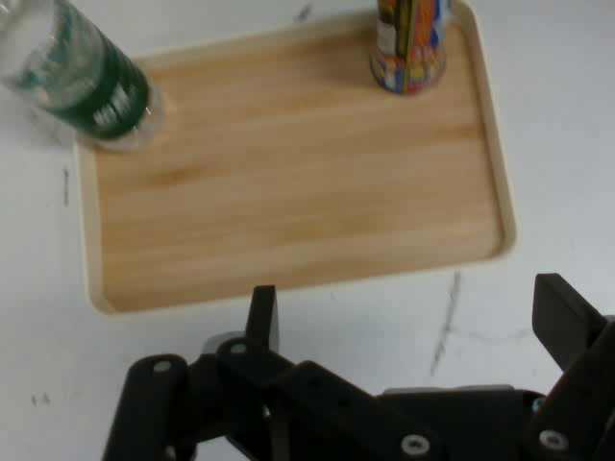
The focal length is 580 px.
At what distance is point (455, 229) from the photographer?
401mm

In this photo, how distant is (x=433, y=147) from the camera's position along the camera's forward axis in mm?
411

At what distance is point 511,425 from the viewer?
0.10m

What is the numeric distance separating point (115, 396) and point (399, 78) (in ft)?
0.97

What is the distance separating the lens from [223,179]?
42.7cm

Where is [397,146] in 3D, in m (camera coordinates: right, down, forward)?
(0.064, -0.059, 0.414)

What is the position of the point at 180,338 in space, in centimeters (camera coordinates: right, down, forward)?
(-9.1, 7.8, 41.5)

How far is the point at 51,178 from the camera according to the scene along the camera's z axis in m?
0.45

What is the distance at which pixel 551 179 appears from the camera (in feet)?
1.29

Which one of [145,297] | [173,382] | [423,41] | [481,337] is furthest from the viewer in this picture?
[145,297]

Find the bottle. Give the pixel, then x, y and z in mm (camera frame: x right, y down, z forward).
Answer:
(83, 77), at (-127, -86, 331)

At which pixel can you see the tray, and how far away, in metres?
(289, 182), 0.420 metres

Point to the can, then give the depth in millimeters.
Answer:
(412,43), 355 millimeters

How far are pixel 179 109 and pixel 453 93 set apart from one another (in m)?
0.20

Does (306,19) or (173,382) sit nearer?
(173,382)

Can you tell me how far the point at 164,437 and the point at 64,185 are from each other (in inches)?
15.15

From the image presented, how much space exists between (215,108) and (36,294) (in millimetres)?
192

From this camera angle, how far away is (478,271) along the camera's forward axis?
0.39 metres

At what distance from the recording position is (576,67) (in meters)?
0.41
